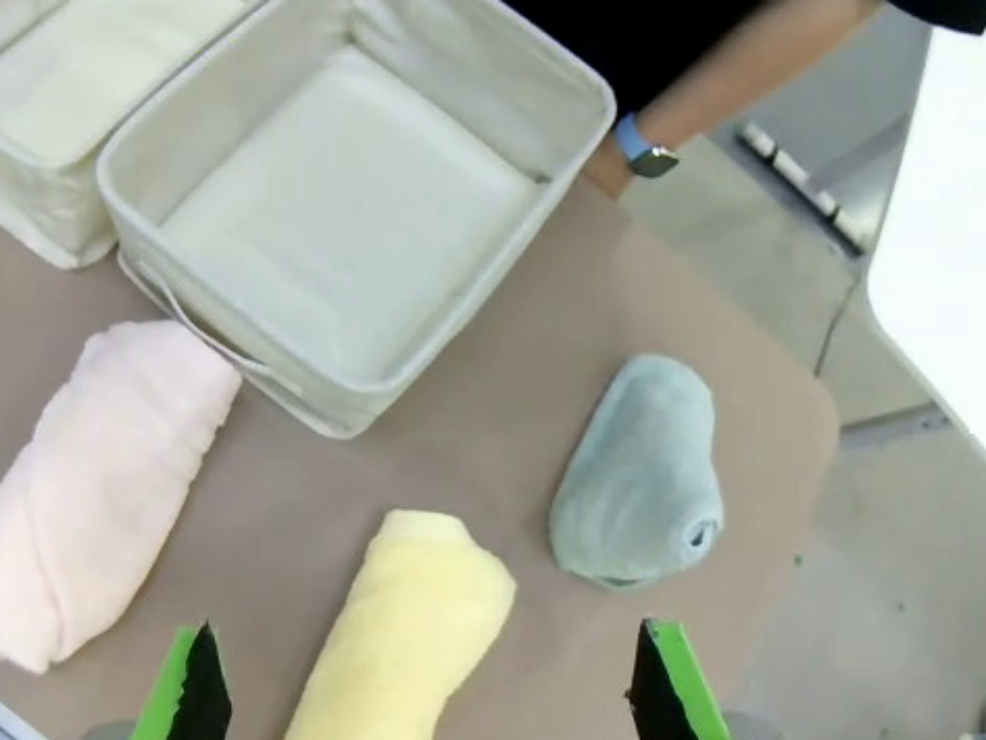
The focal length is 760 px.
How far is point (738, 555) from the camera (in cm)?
58.9
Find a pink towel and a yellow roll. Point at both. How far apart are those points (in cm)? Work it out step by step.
Pink towel: pixel (67, 536), depth ≈ 39.6 cm
Yellow roll: pixel (424, 613), depth ≈ 45.3 cm
Offset in the image plane ≈ 21.0 cm
Depth offset = 45.3 − 39.6 = 5.7 cm
Distance = √(offset in the image plane² + depth offset²) = √(21.0² + 5.7²) = 21.8 cm
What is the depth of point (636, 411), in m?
0.522
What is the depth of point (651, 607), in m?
0.561
